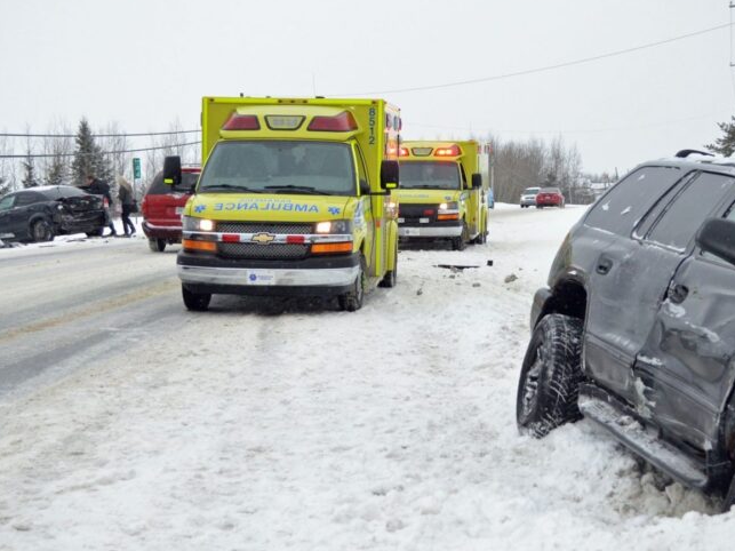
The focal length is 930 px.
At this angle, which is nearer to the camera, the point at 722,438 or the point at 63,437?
the point at 722,438

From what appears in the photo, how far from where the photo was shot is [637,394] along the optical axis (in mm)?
4365

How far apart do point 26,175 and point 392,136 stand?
6412 cm

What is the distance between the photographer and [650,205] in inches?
200

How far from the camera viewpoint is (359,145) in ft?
40.7

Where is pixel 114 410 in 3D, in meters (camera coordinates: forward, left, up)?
(6.24, 1.67, -0.90)

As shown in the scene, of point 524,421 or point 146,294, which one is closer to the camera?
point 524,421

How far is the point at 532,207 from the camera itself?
74.5 metres

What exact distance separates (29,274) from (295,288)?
23.4ft

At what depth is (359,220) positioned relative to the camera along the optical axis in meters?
11.3

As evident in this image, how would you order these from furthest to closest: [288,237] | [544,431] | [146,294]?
[146,294]
[288,237]
[544,431]

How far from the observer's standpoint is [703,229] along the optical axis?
3.83 metres

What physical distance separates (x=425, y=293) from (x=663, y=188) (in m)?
8.31

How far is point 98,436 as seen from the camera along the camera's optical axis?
18.3ft

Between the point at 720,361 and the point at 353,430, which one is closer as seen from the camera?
the point at 720,361

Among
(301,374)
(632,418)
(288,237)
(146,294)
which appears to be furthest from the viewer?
(146,294)

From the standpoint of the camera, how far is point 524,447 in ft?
17.0

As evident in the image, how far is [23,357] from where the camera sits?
815cm

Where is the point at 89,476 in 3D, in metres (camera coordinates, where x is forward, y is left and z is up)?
(4.82, 1.42, -1.03)

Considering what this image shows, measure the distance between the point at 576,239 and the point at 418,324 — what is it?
491 cm

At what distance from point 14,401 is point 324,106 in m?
6.82

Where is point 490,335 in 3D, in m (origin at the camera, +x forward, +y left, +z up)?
(9.42, -1.26, -0.61)

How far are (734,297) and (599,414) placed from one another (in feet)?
3.56
